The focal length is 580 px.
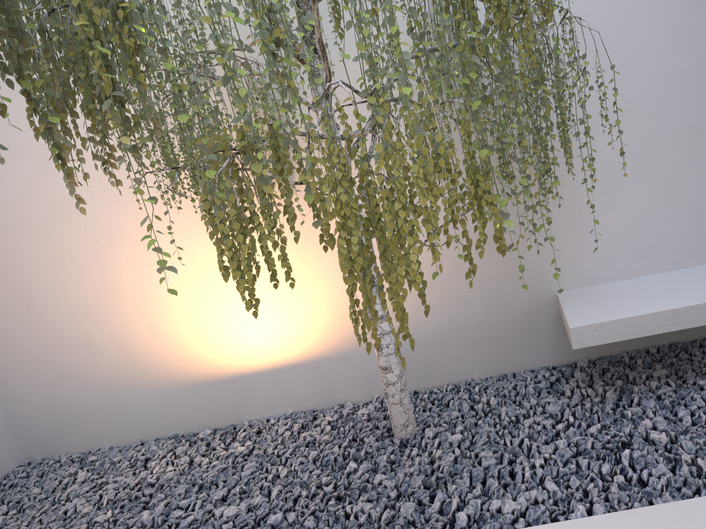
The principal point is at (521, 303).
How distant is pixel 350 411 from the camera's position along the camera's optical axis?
10.4ft

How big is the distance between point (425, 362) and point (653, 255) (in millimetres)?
1389

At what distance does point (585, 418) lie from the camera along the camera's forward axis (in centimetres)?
258

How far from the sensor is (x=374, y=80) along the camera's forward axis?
1860mm

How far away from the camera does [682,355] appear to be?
306 centimetres

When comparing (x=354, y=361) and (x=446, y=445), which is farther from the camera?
(x=354, y=361)

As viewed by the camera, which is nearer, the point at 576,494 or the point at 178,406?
the point at 576,494

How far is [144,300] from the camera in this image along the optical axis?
3.16 meters

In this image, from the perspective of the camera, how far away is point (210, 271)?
3.12 metres

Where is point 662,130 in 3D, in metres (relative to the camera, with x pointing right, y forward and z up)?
(0.74, 2.98, 0.89)

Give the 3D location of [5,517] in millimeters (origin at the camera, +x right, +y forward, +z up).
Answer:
(-2361, 2700, -997)

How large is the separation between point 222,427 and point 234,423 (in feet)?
0.25

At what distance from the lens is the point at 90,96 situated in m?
1.61

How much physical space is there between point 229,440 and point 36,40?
6.78 ft

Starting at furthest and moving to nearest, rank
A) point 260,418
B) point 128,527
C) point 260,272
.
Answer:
point 260,418 > point 260,272 > point 128,527

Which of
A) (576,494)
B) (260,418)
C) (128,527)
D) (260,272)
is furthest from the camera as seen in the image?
(260,418)

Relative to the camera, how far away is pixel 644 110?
2.96 meters

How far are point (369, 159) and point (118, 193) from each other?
81.1 inches

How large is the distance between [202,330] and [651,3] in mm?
2891

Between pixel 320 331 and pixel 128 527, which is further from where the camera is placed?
pixel 320 331

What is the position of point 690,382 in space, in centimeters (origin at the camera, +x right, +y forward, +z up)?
(83, 272, -37)

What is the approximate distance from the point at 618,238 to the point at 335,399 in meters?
1.82

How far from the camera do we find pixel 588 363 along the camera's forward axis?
3.20m
